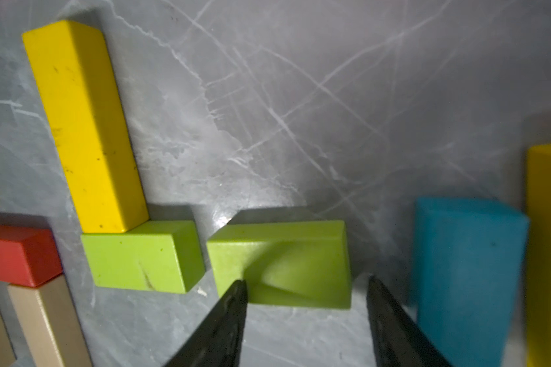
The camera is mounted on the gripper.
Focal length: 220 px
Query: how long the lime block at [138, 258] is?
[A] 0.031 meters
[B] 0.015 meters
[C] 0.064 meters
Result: [C]
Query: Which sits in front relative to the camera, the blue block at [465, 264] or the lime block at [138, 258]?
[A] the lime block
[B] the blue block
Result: [B]
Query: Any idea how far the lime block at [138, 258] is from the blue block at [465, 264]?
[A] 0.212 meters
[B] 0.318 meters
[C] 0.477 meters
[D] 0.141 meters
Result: [D]
